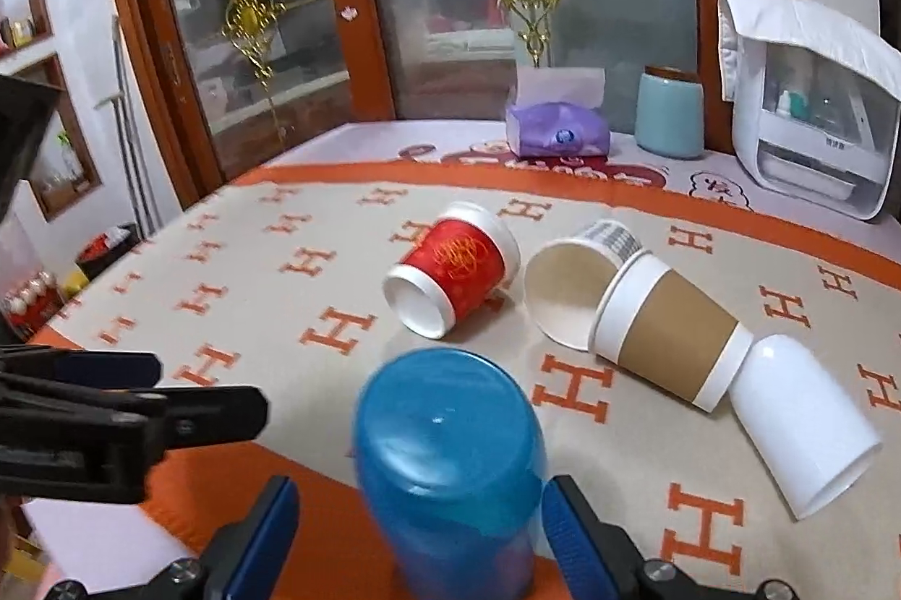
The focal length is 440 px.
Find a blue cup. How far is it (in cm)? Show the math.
Location: (448, 436)
Endpoints: (359, 484), (543, 484)
Apparent span = 543 - 359 = 184 px
Actual span ~ 5.1 cm
Distance from the camera = focal length * actual span / apparent span = 440 * 5.1 / 184 = 12.2 cm
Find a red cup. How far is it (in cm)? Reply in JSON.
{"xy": [468, 254], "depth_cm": 26.8}
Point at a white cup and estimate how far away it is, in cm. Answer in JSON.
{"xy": [569, 277], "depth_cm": 24.6}
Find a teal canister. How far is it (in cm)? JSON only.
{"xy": [669, 107], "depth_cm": 46.2}
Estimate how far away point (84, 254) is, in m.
1.143
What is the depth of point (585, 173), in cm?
48.2
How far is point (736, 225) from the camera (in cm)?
36.0
